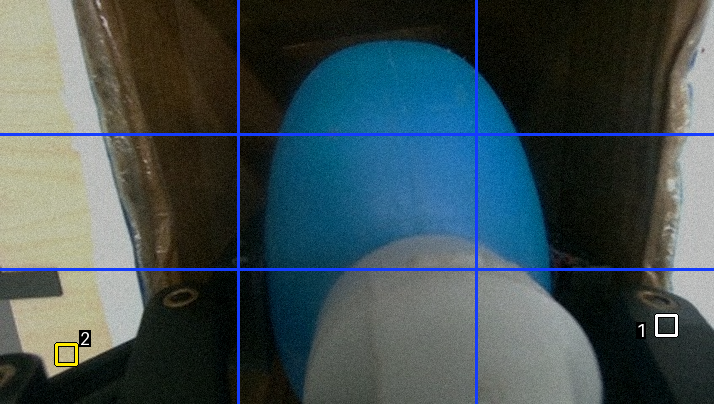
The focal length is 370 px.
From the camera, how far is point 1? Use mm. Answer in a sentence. From the lens, point 1 is about 61 millimeters away.
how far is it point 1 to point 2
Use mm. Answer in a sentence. As the crow flies, point 1 to point 2 is 381 millimeters.
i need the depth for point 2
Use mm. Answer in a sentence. Point 2 is at a depth of 292 millimeters.
